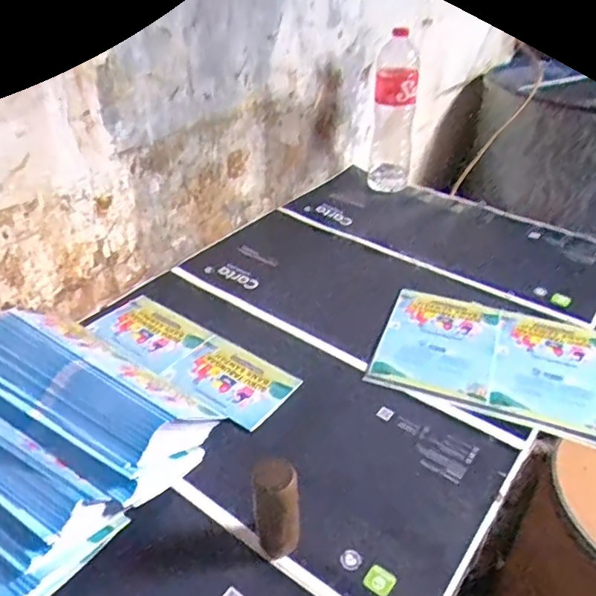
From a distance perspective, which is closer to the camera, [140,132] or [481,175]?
[140,132]

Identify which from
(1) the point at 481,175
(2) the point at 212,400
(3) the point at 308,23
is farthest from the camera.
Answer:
(1) the point at 481,175

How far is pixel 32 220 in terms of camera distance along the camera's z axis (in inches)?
28.96

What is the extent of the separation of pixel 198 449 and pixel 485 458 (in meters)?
0.326

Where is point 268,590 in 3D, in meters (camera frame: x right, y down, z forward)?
(-0.027, 0.270, 0.523)

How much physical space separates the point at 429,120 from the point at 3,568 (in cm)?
159.2

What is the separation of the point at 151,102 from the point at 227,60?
0.587ft

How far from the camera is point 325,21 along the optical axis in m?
1.110

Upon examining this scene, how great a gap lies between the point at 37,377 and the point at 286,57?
71.9cm

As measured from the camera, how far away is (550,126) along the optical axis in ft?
5.811

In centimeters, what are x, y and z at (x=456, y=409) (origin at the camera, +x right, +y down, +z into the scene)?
(19.7, 13.8, 70.4)

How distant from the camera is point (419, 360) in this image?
78.3 cm

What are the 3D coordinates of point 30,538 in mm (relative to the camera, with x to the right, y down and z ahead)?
(-238, 213, 502)

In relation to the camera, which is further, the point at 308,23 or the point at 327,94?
the point at 327,94

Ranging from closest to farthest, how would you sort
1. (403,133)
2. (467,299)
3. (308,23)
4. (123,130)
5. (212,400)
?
(212,400)
(123,130)
(467,299)
(308,23)
(403,133)

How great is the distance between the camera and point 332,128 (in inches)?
50.76

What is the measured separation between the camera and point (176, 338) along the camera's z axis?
79.8cm

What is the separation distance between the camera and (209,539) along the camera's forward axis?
56.3 centimetres

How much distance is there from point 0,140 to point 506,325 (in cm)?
71.8

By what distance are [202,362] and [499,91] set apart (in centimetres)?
158.0

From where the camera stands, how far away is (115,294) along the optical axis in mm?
891

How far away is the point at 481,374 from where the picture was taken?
752mm

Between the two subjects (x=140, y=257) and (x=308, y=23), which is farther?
(x=308, y=23)
